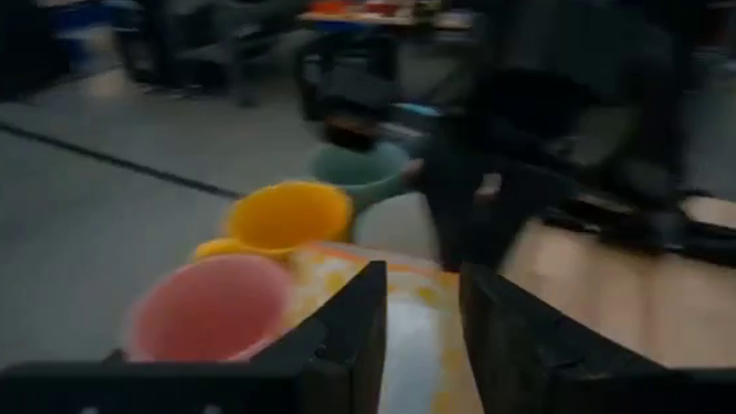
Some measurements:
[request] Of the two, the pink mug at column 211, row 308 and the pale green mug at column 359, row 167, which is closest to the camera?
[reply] pink mug
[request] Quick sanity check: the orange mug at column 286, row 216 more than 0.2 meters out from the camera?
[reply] Yep.
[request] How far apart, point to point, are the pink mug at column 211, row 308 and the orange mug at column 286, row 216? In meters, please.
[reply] 0.10
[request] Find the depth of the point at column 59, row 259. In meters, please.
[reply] 2.10
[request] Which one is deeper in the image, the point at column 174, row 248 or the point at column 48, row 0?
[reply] point at column 48, row 0
